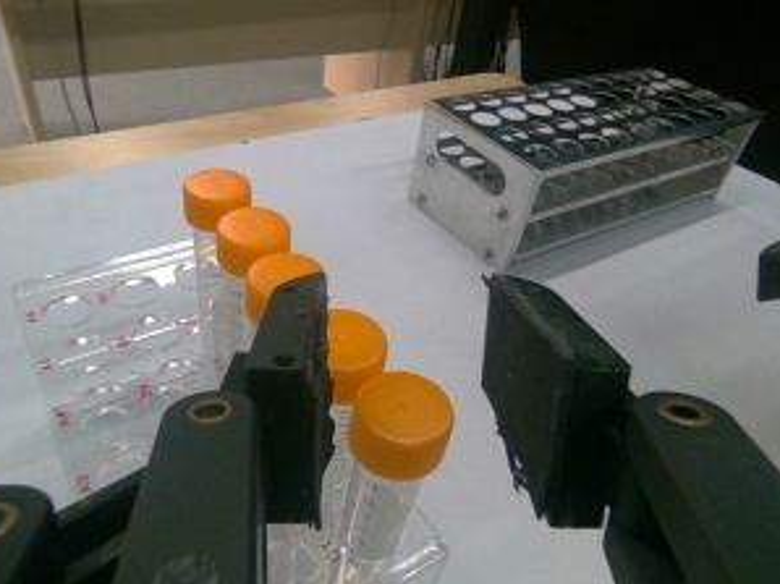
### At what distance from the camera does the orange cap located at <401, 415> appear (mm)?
roughly 113 mm

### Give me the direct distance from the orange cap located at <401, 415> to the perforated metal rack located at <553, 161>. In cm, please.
roughly 25.6 cm

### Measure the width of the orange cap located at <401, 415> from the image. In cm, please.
roughly 1.9 cm

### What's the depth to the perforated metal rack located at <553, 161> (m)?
roughly 0.321 m

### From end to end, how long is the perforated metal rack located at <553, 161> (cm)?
roughly 26.1 cm

